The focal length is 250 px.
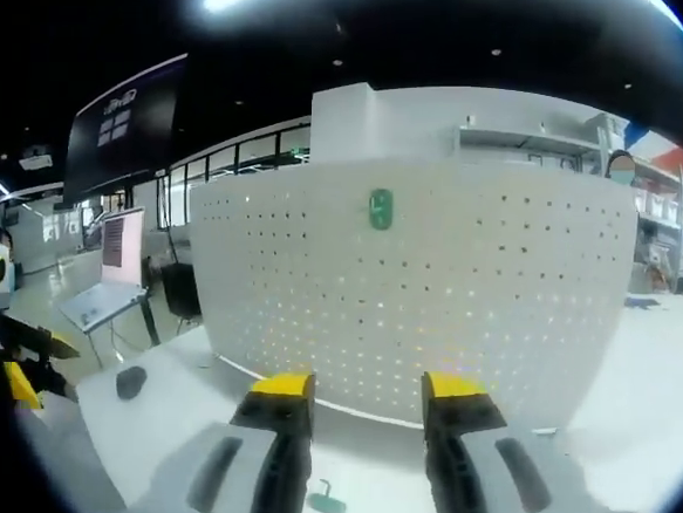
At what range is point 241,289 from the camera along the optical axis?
0.386 metres

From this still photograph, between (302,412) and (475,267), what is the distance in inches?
8.78

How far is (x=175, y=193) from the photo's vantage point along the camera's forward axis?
525.2 centimetres

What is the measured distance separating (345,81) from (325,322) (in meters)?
3.111

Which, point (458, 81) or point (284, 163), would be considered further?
point (284, 163)

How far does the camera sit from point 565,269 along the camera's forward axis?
0.182 meters

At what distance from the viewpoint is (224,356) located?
0.472m

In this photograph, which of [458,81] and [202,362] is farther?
[458,81]

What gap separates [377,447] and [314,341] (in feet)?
0.602

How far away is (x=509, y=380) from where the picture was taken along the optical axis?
228 millimetres

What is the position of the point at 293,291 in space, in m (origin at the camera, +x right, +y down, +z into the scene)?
(-0.067, 0.048, 0.337)

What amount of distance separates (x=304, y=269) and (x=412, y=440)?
0.291 metres

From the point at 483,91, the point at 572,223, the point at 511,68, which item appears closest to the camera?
the point at 572,223

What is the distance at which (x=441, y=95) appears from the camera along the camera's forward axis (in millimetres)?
2247

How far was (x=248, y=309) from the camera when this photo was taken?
1.276ft

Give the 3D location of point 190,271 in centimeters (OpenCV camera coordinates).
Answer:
(-157.2, 15.0, 222.5)

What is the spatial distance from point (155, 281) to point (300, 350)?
170.23 inches

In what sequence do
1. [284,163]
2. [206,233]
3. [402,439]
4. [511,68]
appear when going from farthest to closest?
[284,163]
[511,68]
[206,233]
[402,439]

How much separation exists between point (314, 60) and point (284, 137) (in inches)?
76.22

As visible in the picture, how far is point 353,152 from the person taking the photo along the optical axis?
2.654 metres

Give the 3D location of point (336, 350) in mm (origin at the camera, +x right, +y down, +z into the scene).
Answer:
(-8, 130, 326)

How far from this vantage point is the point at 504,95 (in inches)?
74.72

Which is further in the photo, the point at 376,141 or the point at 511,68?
the point at 376,141
